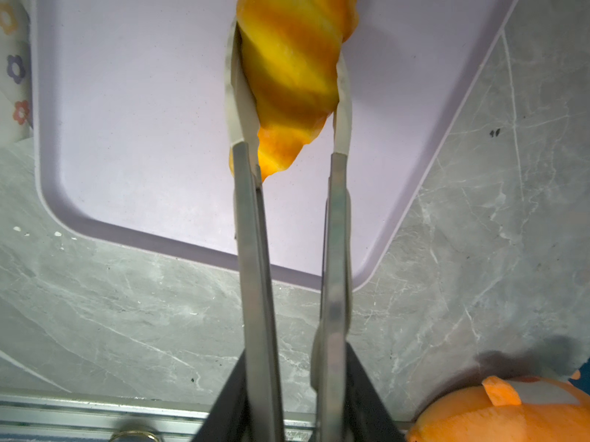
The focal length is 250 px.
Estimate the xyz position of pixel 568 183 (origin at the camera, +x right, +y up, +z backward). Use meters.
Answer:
(0.266, 0.034, -0.238)

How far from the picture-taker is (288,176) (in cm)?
19.9

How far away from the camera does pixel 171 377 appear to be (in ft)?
0.914

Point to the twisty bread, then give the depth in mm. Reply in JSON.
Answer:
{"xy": [289, 87], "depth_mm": 117}

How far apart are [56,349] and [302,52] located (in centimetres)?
32.8

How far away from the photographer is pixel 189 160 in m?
0.185

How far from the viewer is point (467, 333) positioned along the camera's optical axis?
308 millimetres

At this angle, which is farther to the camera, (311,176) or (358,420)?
(311,176)

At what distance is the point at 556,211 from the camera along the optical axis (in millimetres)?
250

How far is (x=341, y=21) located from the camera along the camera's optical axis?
0.115m

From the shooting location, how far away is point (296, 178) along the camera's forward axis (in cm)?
20.1

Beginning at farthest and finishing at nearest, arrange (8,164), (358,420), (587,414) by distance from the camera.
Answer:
1. (587,414)
2. (8,164)
3. (358,420)

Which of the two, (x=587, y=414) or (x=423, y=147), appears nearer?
(x=423, y=147)

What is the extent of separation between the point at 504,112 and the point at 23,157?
0.368 meters

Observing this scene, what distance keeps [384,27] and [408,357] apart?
1.078 feet

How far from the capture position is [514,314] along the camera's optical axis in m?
0.304

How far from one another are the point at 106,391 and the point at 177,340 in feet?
0.346

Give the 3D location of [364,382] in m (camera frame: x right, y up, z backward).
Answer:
(0.020, -0.043, -0.072)
